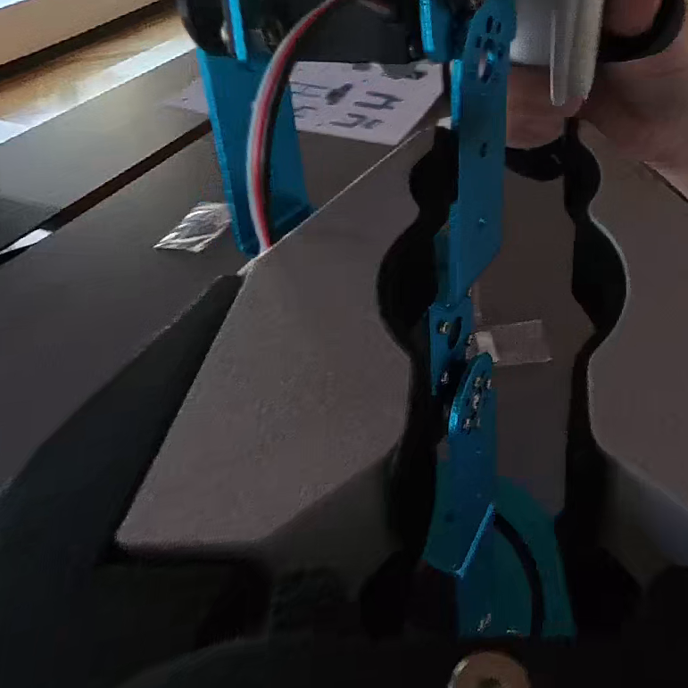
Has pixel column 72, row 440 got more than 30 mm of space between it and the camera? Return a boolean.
True
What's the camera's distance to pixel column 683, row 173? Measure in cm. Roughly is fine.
Approx. 27 cm
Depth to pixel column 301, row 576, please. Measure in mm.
Approx. 69 mm
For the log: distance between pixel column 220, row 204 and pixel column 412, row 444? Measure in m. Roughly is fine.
Approx. 0.59 m
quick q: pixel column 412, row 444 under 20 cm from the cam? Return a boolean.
True
